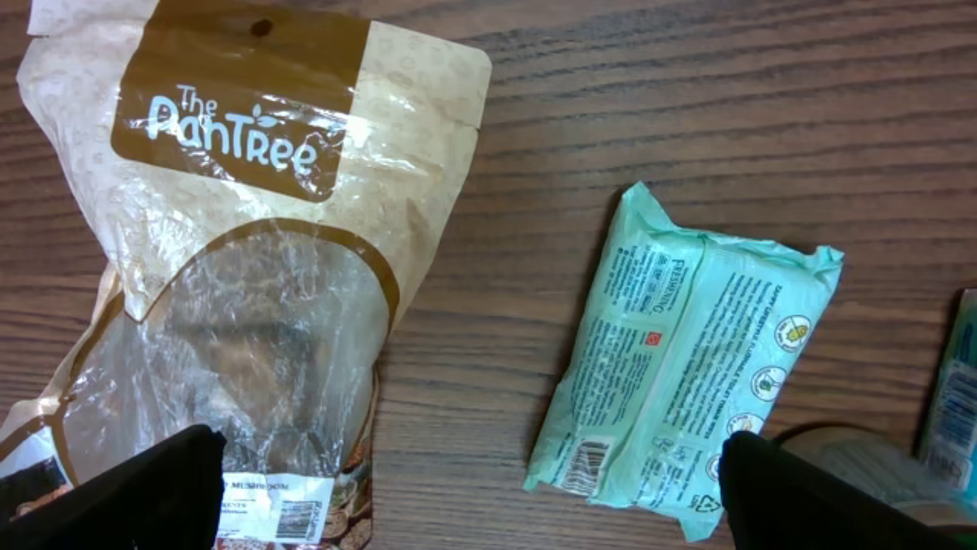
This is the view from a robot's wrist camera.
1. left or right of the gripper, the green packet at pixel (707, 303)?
Right, as far as I can tell.
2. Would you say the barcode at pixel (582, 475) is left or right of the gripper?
Right, I think.
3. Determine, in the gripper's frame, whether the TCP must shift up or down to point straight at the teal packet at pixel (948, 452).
For pointing at the teal packet at pixel (948, 452), the required vertical shift in the gripper's frame is down.
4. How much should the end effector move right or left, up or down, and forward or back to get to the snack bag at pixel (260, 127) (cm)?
That's 7.3 cm left, 4.7 cm up and 9.3 cm forward.
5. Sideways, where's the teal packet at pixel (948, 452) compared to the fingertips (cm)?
Probably 17.5 cm right.
